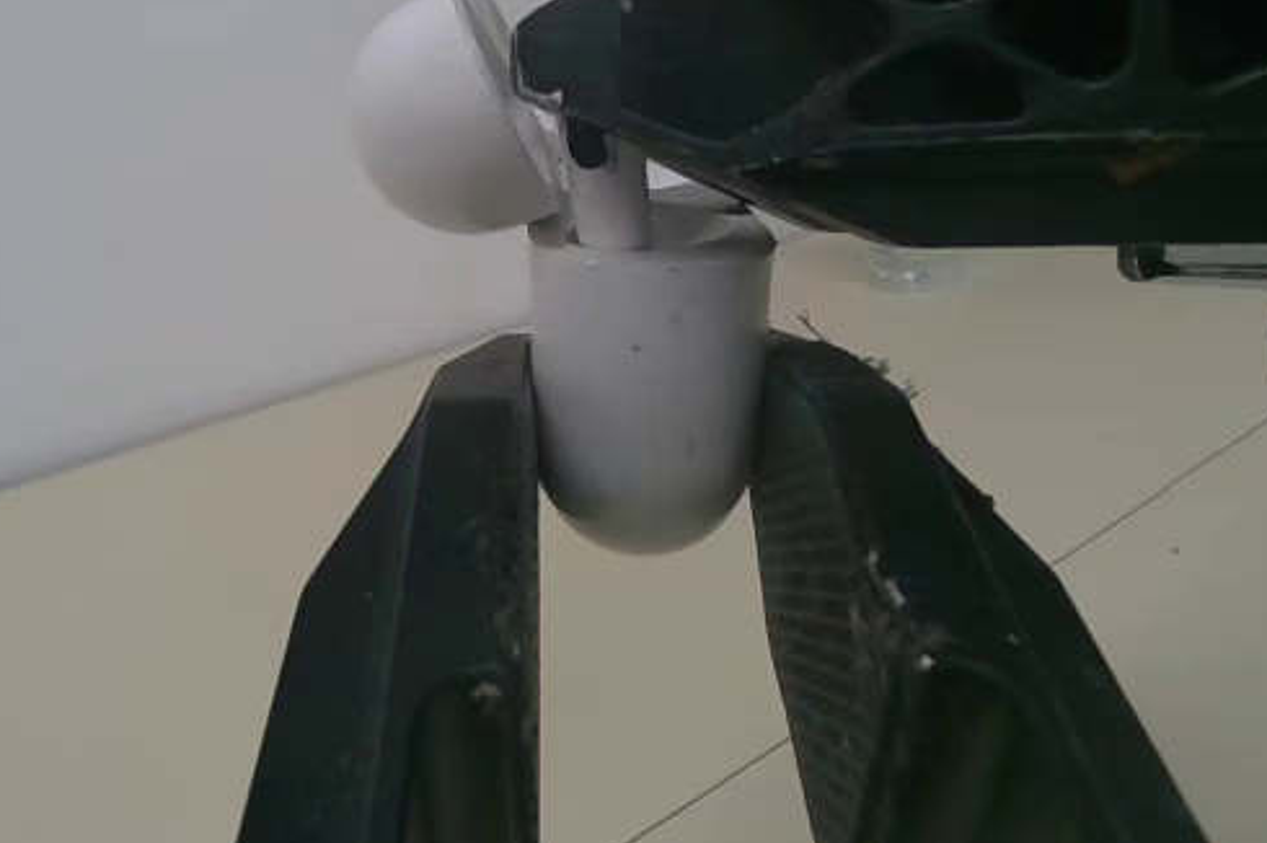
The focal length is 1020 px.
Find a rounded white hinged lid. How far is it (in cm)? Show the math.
Location: (438, 104)
Edges: (400, 6), (484, 231)
Span in pixels = √((484 - 400)² + (231 - 6)²) = 240 px
True span ≈ 1.9 cm
Distance = focal length × true span / span in pixels = 1020 × 1.9 / 240 = 8.1 cm
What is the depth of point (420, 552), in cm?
6.6
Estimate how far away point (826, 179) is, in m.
0.07
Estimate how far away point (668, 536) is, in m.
0.09
